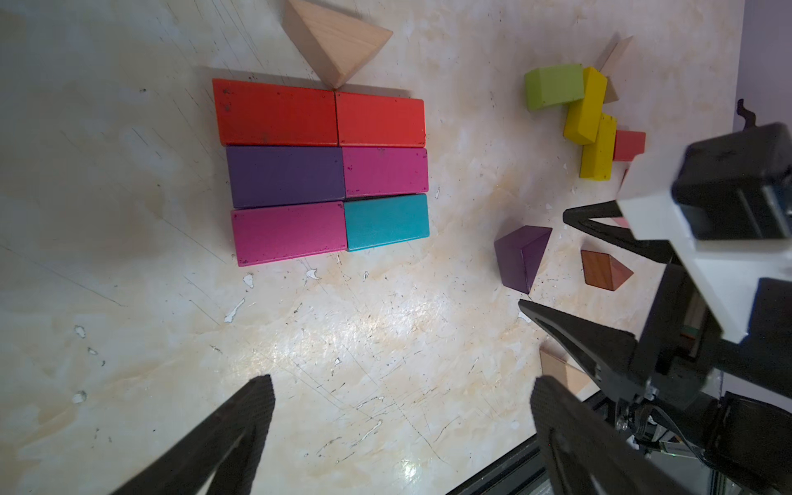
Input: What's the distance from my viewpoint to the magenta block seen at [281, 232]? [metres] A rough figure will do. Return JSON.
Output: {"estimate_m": 0.16}
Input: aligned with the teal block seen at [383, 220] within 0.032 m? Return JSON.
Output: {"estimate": true}
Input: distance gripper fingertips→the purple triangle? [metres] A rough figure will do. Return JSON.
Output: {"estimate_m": 0.17}
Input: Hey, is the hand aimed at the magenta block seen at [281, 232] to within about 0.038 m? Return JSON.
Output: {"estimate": false}
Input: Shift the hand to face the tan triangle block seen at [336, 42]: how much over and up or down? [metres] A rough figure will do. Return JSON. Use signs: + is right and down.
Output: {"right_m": -0.03, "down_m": -0.11}
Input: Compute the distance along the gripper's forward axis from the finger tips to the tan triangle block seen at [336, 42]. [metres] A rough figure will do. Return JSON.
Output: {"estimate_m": 0.11}
